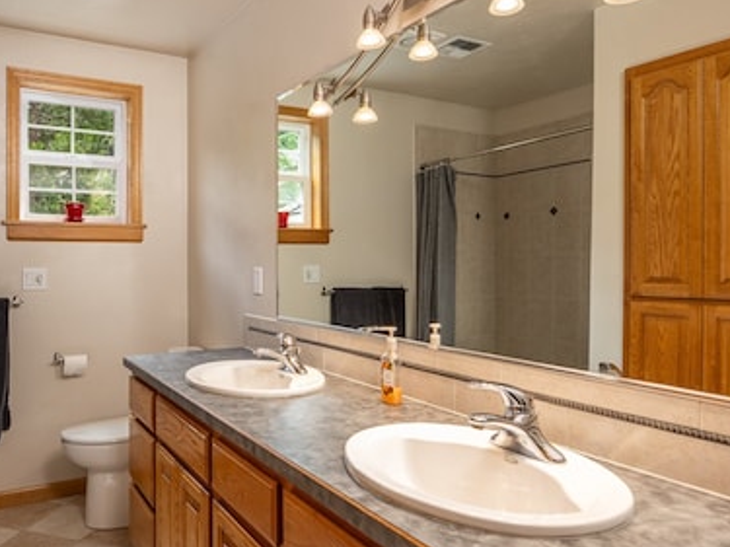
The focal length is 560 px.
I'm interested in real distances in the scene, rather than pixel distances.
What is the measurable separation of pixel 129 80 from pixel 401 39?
194cm

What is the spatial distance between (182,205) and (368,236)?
5.37 ft

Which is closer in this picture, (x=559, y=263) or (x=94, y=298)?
(x=559, y=263)

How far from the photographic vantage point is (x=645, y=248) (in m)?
1.24

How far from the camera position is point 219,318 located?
289 cm

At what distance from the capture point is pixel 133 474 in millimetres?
2163

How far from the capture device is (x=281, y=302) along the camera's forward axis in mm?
2351

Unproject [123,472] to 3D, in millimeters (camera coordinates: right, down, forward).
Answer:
(-1158, 949, 2542)

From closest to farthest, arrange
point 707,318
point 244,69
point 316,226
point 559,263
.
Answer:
point 707,318 < point 559,263 < point 316,226 < point 244,69

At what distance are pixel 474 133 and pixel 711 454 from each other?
91 centimetres

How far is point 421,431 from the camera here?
4.26 ft

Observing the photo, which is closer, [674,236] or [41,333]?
[674,236]

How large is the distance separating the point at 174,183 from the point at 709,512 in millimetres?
2844

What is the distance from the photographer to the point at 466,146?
163cm

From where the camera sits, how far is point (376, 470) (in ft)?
3.42

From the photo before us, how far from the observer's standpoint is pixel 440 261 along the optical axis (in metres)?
1.73

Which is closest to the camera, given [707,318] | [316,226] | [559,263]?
[707,318]

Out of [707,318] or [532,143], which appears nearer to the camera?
[707,318]

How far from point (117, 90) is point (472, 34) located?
7.16 feet

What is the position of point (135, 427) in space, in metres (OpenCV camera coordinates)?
(-0.91, 0.61, 2.11)

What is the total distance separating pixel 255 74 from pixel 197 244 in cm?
106

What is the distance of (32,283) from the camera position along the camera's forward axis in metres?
2.69

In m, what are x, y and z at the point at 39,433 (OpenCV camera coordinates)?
(-1.73, 0.85, 2.75)
